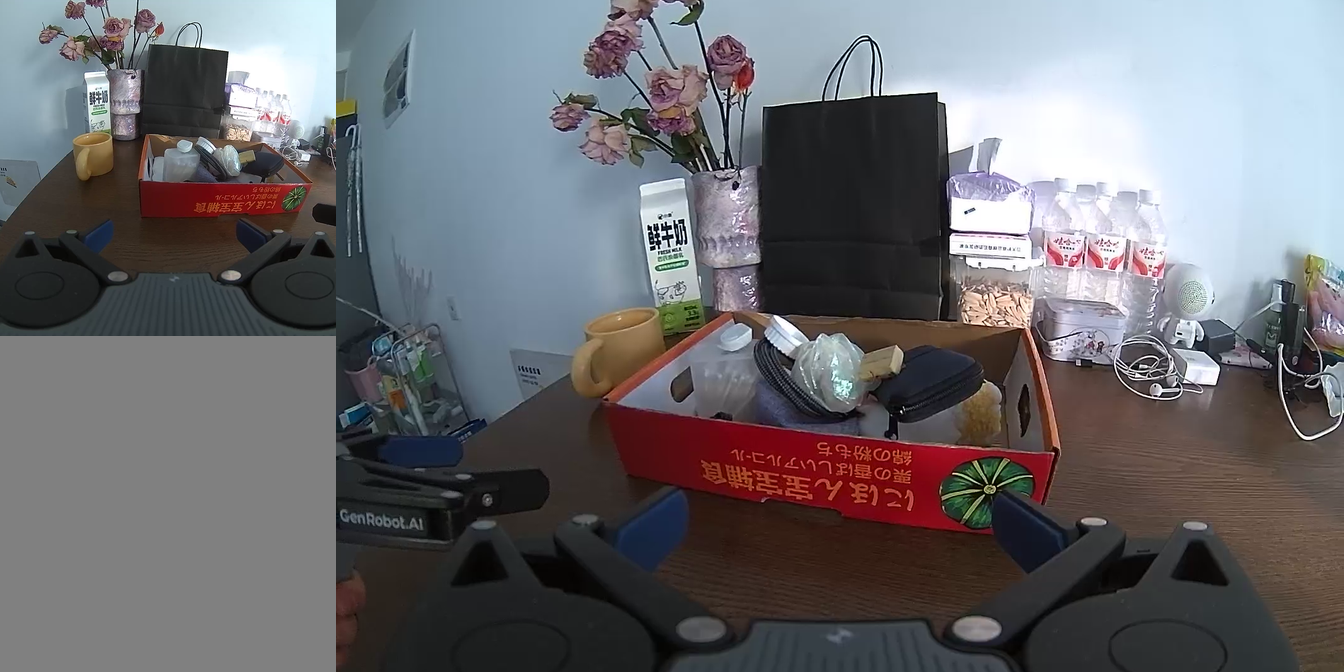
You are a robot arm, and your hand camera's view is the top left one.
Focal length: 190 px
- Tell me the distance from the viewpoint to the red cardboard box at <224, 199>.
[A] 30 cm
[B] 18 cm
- [A] 30 cm
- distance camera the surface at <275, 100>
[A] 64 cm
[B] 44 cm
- [A] 64 cm
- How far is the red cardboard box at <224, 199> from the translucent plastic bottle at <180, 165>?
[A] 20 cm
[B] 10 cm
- [B] 10 cm
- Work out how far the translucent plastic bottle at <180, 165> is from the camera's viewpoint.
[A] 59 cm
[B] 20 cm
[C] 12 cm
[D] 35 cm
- [D] 35 cm
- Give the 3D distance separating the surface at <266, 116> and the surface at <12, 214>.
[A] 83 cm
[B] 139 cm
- [A] 83 cm
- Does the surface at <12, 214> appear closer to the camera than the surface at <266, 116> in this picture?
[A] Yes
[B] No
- [A] Yes
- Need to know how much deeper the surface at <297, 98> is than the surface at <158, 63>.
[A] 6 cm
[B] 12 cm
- [B] 12 cm
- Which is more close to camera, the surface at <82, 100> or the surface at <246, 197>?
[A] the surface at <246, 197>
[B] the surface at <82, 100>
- [A] the surface at <246, 197>
